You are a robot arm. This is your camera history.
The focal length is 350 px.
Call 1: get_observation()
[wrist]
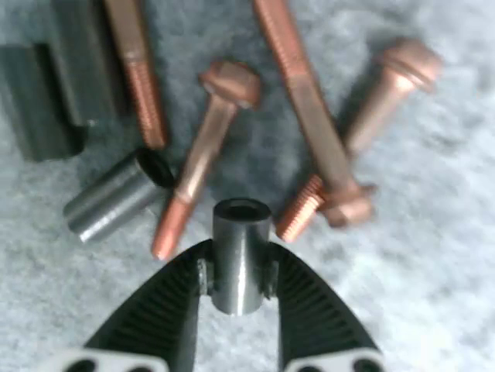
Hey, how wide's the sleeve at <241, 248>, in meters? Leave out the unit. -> 0.019
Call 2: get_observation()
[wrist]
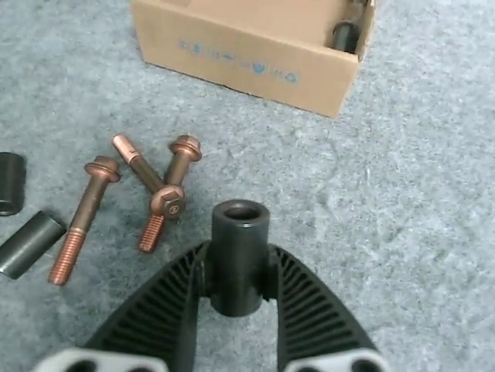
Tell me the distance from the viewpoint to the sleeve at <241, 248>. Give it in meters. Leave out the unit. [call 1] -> 0.106
